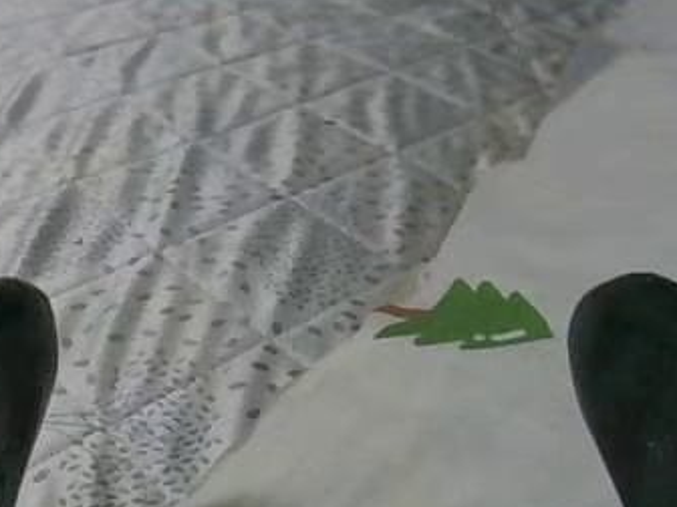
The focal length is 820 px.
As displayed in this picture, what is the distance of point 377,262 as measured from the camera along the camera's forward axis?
1.548 ft

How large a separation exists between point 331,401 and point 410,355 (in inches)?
1.03

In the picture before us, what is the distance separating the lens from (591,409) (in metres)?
0.102

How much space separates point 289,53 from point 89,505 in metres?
0.464

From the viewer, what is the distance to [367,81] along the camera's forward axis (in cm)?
65.9

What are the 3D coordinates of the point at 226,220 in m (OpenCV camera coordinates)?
(-0.069, -0.020, 0.496)

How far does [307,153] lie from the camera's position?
0.564 m

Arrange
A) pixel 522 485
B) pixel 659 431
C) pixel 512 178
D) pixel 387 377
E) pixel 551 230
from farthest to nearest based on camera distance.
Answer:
1. pixel 512 178
2. pixel 551 230
3. pixel 387 377
4. pixel 522 485
5. pixel 659 431

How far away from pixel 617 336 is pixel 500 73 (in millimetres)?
617

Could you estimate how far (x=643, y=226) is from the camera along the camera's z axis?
258 millimetres

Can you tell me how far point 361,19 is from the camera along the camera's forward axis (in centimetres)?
76.4

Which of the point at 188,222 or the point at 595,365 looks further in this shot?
the point at 188,222

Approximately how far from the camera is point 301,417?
23.8 cm

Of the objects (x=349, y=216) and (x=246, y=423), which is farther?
(x=349, y=216)

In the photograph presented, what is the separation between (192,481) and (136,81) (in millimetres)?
396

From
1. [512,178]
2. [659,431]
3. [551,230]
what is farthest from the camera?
[512,178]

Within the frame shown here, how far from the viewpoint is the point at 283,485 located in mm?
228

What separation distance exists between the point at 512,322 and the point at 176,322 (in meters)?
0.226

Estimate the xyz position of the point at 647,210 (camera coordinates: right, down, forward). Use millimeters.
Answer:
(96, -13, 265)

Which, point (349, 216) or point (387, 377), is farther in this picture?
point (349, 216)

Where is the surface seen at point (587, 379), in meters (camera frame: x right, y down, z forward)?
(0.030, 0.015, 0.102)

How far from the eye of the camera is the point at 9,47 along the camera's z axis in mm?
689
